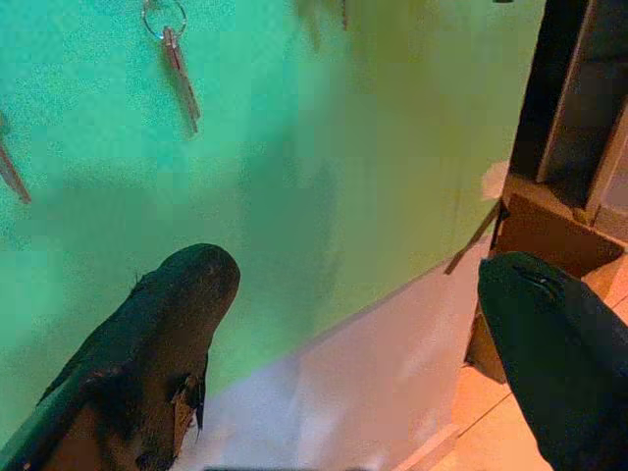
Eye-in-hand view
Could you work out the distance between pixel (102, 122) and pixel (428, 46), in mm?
235 mm

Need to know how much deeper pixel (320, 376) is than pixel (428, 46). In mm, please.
143 mm

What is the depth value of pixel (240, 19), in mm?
217 mm

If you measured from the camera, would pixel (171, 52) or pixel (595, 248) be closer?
pixel (171, 52)

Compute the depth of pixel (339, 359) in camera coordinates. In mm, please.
454 mm

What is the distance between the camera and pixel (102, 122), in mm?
203 mm

